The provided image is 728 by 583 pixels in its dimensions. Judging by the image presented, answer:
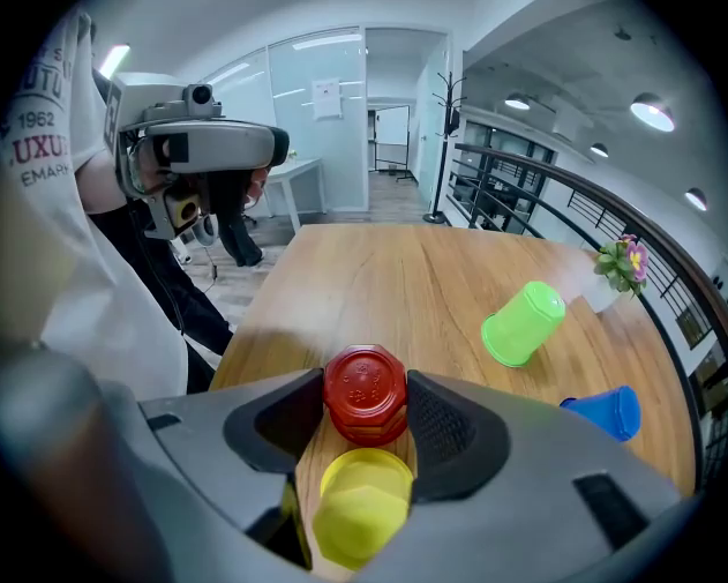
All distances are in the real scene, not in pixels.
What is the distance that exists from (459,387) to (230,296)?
1.694 meters

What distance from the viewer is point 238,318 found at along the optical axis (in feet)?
3.709

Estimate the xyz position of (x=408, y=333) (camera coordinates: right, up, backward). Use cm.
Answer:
(5.1, -4.7, -19.1)

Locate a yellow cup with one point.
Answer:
(359,506)

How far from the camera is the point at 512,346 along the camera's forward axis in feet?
0.468

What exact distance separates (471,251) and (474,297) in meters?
0.121

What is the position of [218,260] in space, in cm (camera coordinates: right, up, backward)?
(-167.6, 35.4, -167.4)

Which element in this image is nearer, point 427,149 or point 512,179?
point 427,149

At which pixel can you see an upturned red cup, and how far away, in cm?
(367, 395), 8.3 cm

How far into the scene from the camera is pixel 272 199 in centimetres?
219.5

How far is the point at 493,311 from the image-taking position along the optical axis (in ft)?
0.662

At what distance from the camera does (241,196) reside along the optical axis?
125 millimetres

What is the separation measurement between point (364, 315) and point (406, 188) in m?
3.506

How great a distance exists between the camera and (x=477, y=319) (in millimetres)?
196

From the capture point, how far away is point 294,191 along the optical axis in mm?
2102

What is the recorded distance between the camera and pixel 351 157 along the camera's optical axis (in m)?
1.750

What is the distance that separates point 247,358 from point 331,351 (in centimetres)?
9.9

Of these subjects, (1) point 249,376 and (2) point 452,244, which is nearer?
(1) point 249,376

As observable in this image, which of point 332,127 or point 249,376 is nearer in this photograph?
point 249,376
